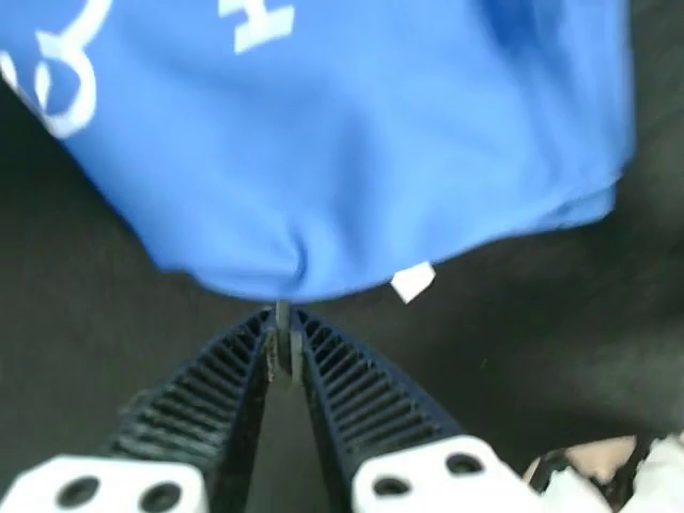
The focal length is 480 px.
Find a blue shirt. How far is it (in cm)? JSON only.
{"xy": [342, 140], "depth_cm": 17.2}
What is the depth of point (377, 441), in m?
0.085
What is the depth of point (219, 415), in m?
0.090
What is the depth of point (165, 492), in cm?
7.2
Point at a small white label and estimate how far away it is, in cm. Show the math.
Position in the image: (414, 280)
Endpoints: (397, 292), (430, 265)
Size in the image = √((430 − 397)² + (292 − 265)²) = 43 px
Physical size ≈ 1.7 cm
Distance from the camera = focal length × physical size ÷ size in the image = 480 × 1.7 ÷ 43 = 19.0 cm
